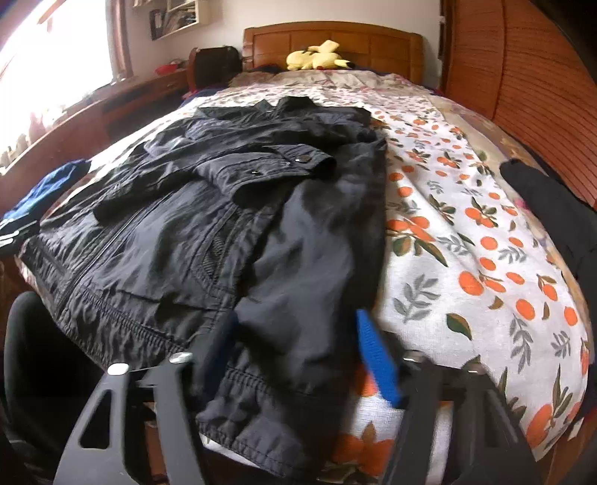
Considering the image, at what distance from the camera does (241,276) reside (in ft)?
0.48

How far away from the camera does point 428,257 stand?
140 mm

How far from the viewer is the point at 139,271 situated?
0.15m

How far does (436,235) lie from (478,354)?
12.3 centimetres

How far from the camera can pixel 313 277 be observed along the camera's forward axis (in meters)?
0.14

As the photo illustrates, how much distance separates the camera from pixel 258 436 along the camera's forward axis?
8.8 cm

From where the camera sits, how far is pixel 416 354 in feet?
0.26

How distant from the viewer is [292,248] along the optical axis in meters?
0.16

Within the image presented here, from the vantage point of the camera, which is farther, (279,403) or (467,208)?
(467,208)

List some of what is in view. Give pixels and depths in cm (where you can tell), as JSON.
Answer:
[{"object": "black garment", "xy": [549, 208]}, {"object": "jacket", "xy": [231, 231], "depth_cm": 17.2}]

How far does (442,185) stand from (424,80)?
1.84m

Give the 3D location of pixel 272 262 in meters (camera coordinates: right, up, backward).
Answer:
(-0.018, -0.006, -0.151)

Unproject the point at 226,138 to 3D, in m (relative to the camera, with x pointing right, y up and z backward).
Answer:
(-0.116, 0.180, -0.316)

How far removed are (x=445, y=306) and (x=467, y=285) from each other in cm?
2.4

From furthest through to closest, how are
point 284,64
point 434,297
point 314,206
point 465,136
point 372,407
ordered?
point 284,64, point 465,136, point 314,206, point 434,297, point 372,407

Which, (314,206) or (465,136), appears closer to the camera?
(314,206)

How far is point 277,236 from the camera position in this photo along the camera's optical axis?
6.61 inches

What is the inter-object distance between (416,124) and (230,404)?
0.65 meters
